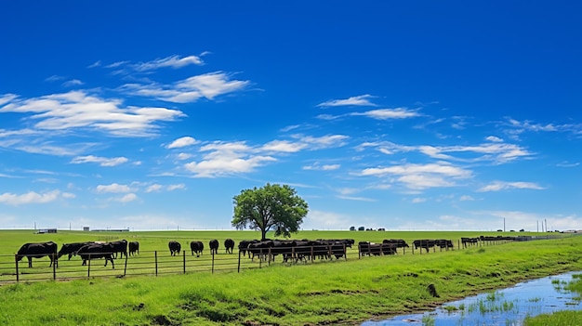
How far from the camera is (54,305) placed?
19.8 metres

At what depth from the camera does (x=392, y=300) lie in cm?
2702

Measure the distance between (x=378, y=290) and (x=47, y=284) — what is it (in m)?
14.5

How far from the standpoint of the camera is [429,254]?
51.4 metres

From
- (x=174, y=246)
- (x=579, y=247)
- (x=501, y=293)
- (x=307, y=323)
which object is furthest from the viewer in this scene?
(x=579, y=247)

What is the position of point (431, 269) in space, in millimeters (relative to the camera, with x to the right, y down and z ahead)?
(8149, 6186, 34906)

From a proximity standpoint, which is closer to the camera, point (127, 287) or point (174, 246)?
point (127, 287)

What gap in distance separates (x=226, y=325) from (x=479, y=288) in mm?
17794

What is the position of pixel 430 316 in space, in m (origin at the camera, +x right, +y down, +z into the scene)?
(5.52, 6.05, 23.81)

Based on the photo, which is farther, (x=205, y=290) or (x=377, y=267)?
(x=377, y=267)

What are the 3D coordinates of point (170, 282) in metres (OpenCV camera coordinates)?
(-4.94, 4.92, 24.77)

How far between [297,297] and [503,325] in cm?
819

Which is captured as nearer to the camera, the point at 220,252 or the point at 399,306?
the point at 399,306

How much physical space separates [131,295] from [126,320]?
2548mm

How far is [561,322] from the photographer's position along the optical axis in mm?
20094

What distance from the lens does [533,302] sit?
1058 inches

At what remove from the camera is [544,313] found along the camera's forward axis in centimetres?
2297

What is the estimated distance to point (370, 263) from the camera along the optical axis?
3906 centimetres

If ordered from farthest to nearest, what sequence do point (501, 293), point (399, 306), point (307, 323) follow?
point (501, 293) → point (399, 306) → point (307, 323)

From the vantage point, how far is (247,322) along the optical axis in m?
21.5

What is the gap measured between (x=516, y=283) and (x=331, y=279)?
47.0 feet

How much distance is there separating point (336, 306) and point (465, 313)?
512 cm

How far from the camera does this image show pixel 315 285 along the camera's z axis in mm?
26969
